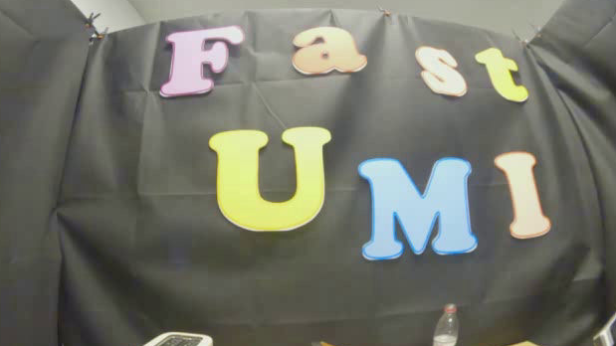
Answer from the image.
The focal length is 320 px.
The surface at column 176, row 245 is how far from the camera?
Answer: 82.3 cm
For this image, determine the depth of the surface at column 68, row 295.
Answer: 70.5 cm
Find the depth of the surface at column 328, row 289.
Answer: 82.6 cm
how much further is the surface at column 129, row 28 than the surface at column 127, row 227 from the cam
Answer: 26.6 cm
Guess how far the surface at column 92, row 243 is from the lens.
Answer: 77.9 cm
